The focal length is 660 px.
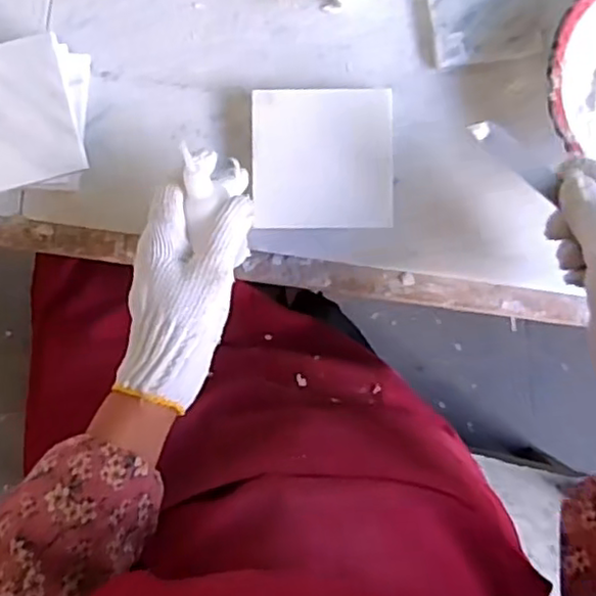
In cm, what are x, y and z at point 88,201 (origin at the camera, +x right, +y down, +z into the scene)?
(-15.9, -7.4, 48.0)

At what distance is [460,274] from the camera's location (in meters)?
0.528

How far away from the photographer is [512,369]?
4.389 feet

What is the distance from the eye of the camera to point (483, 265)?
52.5 centimetres

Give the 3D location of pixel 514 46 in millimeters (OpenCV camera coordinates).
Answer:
(157, -187, 487)

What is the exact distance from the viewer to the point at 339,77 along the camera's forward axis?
1.608 feet

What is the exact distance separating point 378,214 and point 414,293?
0.082m

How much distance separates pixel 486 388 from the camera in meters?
1.370

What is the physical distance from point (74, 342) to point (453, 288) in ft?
1.042

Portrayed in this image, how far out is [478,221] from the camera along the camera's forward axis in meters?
0.518

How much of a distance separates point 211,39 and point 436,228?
225 mm

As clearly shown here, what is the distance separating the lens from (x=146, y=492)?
386mm

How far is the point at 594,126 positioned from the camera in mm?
481

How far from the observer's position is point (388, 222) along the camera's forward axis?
48.5 centimetres

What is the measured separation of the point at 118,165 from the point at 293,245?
0.483 feet

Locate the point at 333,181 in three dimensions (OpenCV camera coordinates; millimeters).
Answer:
(24, -88, 481)

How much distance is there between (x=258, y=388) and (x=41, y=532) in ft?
0.793

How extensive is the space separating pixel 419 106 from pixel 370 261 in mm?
123
